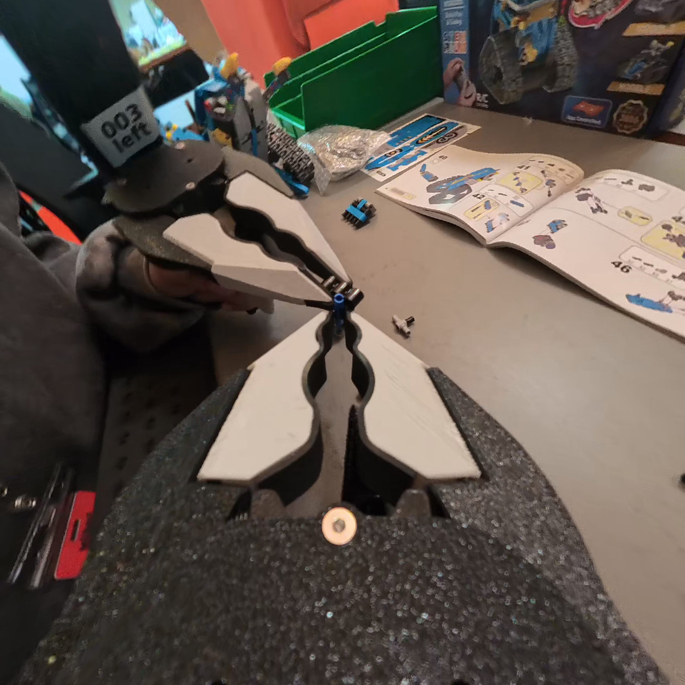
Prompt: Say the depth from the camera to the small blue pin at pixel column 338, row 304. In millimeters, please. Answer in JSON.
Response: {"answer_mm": 142}

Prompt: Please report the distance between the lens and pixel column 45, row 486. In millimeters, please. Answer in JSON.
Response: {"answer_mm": 186}

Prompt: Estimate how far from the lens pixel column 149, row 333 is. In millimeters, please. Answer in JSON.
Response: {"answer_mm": 273}

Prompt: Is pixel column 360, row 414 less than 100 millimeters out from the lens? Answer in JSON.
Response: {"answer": true}

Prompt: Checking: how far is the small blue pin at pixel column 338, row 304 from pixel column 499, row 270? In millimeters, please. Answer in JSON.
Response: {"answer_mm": 183}

